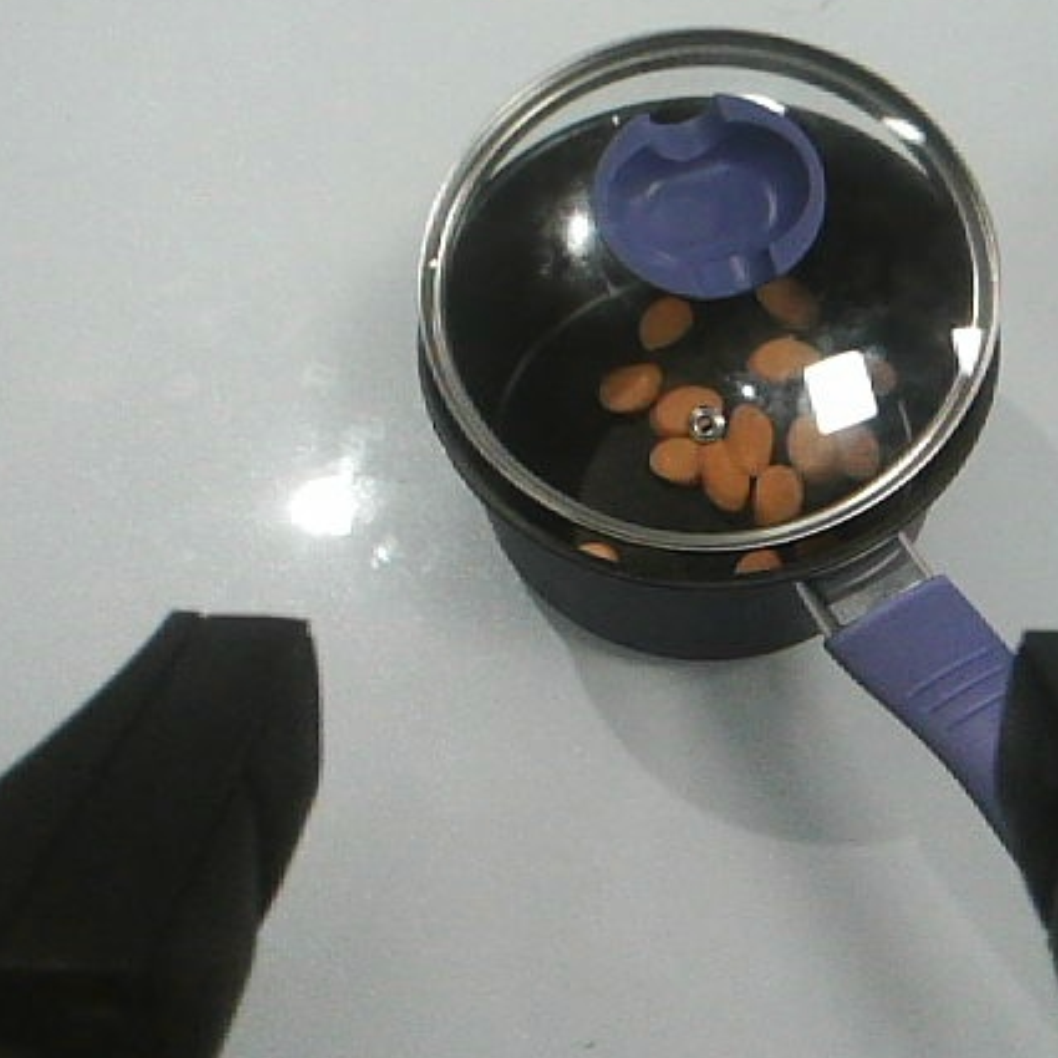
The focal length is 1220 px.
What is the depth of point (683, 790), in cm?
38.1
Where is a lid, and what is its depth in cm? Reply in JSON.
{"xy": [713, 257], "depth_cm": 31.3}
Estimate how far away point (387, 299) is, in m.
0.47
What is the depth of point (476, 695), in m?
0.40
